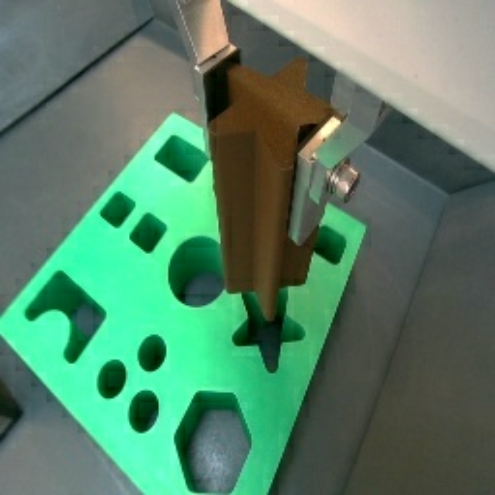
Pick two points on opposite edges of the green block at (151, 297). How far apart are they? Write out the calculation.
True span ≈ 23.1 cm
Opposite edges: (62, 245), (307, 389)
Span in the image = √((307 − 62)² + (389 − 245)²) = 284 px
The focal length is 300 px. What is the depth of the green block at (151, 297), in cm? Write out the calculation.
Depth = focal length × true span / span in the image = 300 × 23.1 / 284 = 24.4 cm
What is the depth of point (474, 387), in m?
0.211
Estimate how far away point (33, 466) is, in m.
0.248
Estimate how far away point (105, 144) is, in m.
0.403
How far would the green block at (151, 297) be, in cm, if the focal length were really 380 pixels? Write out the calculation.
Depth = focal length × true span / span in the image = 380 × 23.1 / 284 = 30.9 cm
